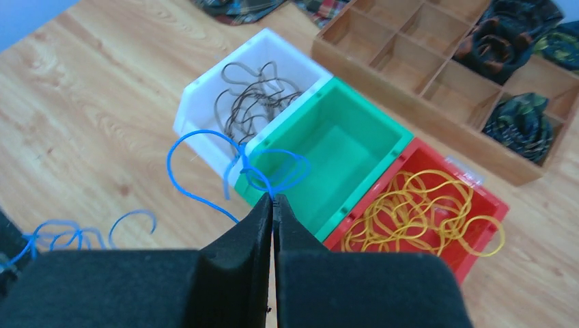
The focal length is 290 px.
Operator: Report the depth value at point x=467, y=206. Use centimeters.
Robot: About 31.9 centimeters
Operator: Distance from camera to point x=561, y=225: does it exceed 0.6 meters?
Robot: No
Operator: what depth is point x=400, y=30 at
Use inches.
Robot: About 17.8 inches
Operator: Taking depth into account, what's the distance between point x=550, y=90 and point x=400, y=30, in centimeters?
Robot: About 23.9 centimeters
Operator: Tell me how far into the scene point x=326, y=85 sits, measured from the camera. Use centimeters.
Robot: About 35.9 centimeters
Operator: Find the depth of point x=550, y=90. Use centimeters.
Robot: About 43.4 centimeters
